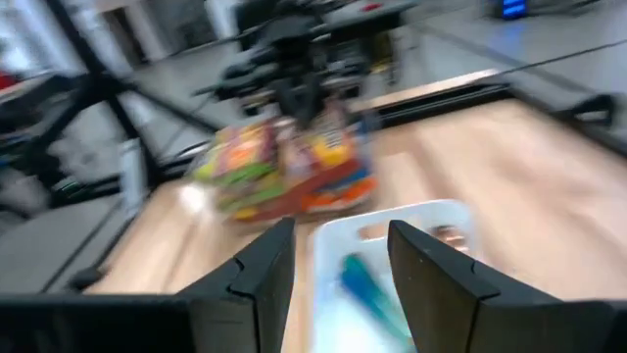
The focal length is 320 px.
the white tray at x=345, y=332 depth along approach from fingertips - 12.8 centimeters
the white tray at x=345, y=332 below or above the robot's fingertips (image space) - Below
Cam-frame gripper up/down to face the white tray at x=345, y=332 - Down
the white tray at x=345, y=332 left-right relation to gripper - Right
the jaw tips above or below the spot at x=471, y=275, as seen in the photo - Above
